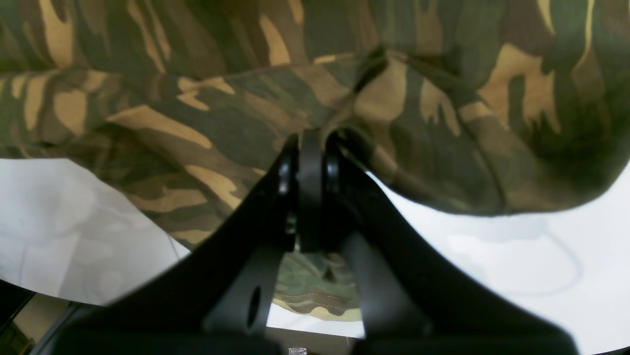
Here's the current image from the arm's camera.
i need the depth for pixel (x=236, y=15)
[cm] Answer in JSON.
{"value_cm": 11.2}

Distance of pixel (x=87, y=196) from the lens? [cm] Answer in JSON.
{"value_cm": 18.5}

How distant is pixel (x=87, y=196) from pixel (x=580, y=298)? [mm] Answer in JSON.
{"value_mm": 322}

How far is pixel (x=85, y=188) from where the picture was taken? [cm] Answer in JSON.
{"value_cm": 17.9}

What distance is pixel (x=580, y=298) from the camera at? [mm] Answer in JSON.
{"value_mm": 159}

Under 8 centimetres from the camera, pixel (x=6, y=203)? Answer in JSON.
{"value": false}

